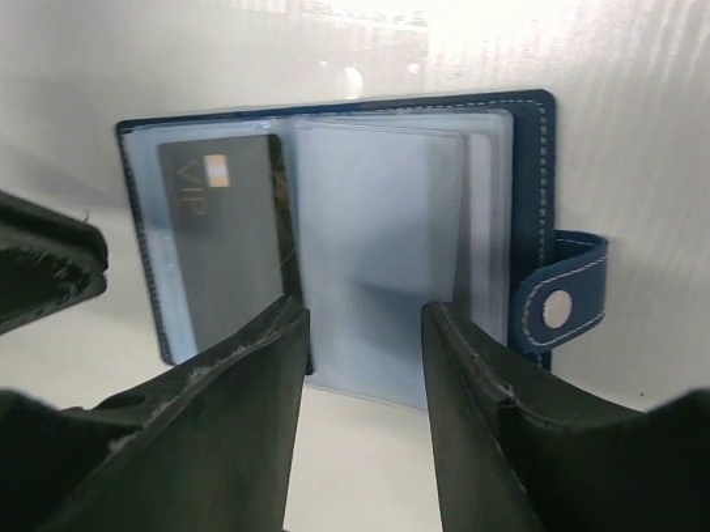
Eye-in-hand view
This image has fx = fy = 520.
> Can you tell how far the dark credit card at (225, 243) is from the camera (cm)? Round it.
19 cm
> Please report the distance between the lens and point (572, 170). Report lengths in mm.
150 mm
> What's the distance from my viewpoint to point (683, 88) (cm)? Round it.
13 cm
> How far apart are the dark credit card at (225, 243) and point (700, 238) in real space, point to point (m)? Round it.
0.15 m
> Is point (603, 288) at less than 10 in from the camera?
Yes
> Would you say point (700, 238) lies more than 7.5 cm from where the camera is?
Yes
